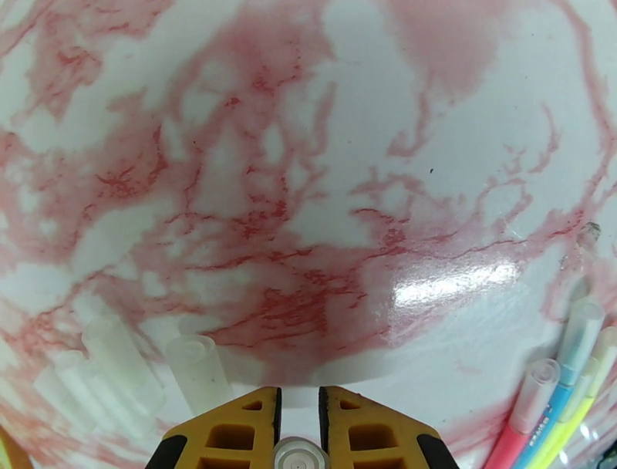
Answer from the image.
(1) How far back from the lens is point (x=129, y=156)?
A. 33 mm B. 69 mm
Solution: B.
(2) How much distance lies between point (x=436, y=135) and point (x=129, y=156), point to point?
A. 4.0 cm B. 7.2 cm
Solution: B.
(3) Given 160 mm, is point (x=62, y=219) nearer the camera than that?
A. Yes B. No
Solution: A.
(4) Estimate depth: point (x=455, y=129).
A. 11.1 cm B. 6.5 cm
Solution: B.
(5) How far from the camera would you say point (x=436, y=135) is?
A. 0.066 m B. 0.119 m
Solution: A.
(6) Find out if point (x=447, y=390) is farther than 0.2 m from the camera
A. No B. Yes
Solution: A.
